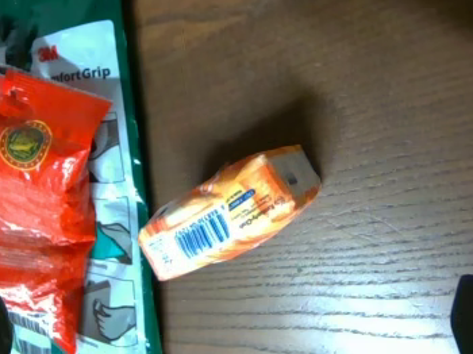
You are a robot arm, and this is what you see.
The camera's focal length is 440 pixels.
Q1. If the picture were mirrored vertically, on which side of the long dark green pouch would the orange packet near [211, 226] show up, right or left?
A1. right

Q2. If this photo were mirrored horizontally, which would appear on the left, the orange packet near [211, 226] or the long dark green pouch?
A2. the orange packet

Q3. Would the horizontal pixel coordinate of the centre be smaller than that of the red snack bag near [18, 122]?
A3. no

